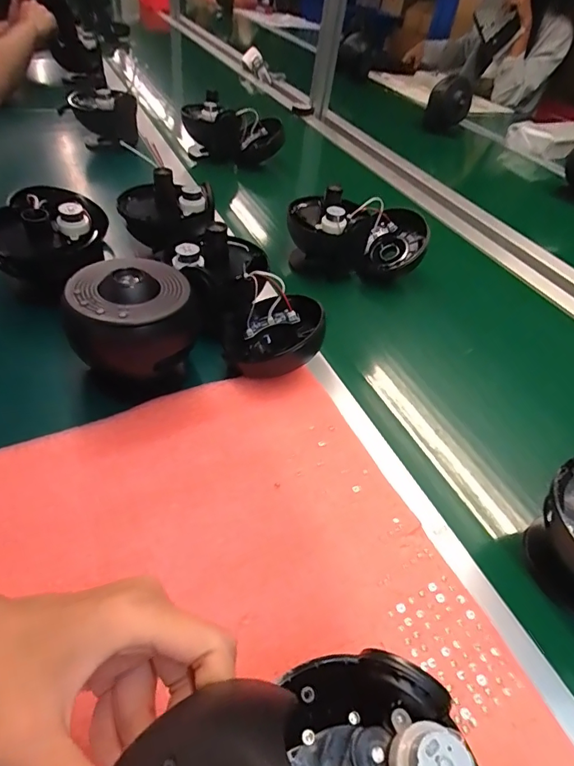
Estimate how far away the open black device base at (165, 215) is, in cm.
57.6
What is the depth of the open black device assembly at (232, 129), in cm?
84.9
